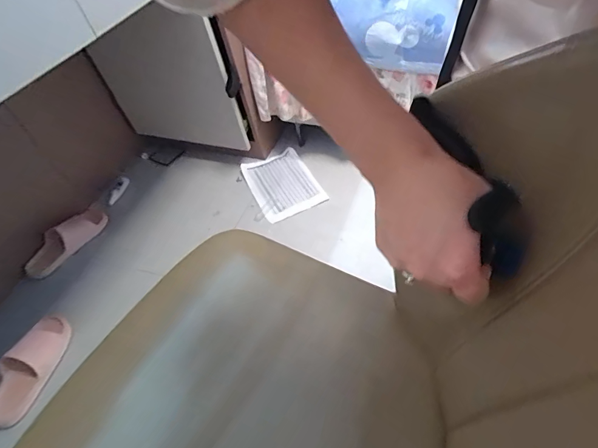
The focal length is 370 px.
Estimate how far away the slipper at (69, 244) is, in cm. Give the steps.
Opposite edges: (25, 275), (103, 210)
Physical size across the line of sight ~ 31.3 cm
Size in pixels = sqrt((103 - 25)**2 + (275 - 210)**2) = 102 px
Depth = focal length * physical size / size in pixels = 370 * 31.3 / 102 = 113.5 cm
